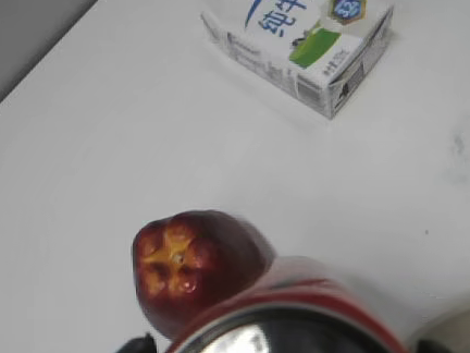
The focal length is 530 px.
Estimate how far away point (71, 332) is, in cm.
31.0
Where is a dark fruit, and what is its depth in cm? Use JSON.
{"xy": [184, 266], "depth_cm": 26.6}
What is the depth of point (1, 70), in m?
0.360
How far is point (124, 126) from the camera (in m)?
0.346
